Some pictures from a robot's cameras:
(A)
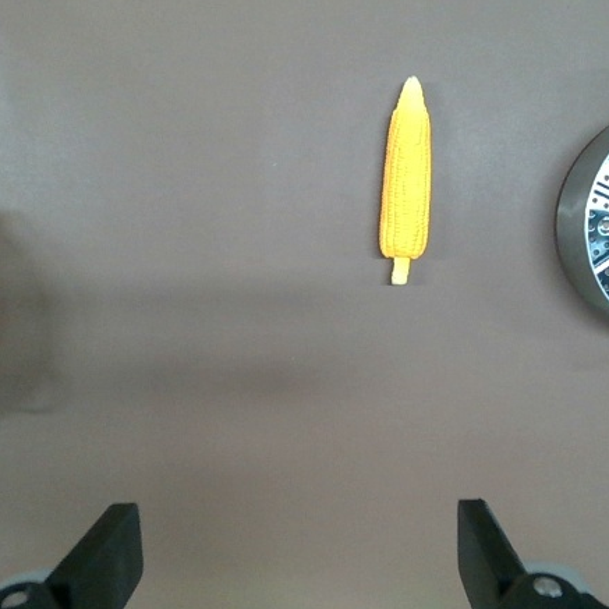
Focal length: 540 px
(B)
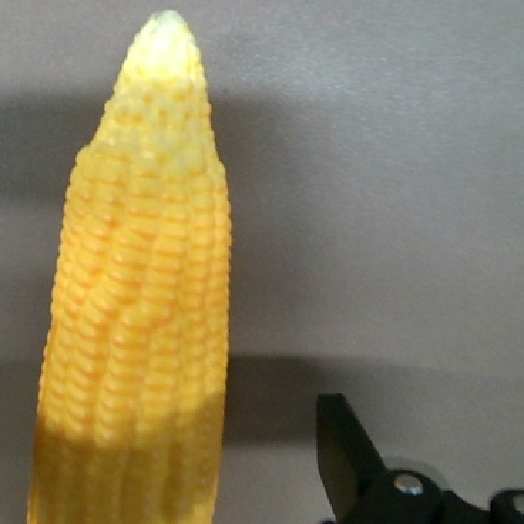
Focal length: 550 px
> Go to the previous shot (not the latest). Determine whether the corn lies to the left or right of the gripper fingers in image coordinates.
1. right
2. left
1.
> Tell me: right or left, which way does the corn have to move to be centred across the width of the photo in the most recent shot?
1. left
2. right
2.
